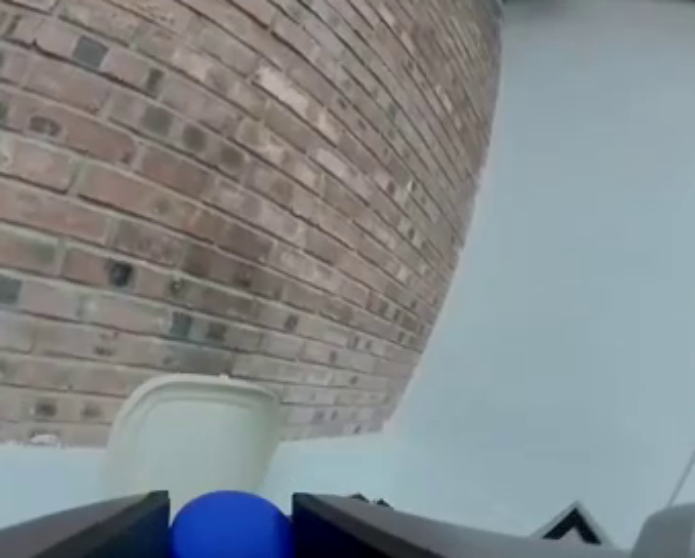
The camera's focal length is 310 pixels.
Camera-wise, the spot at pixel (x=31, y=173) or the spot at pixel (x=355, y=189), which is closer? The spot at pixel (x=31, y=173)
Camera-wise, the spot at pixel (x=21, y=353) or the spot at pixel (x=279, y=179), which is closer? The spot at pixel (x=21, y=353)
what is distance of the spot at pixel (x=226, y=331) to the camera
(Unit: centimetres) About 54.7 centimetres
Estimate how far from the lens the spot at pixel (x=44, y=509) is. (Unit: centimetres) About 26.1 centimetres
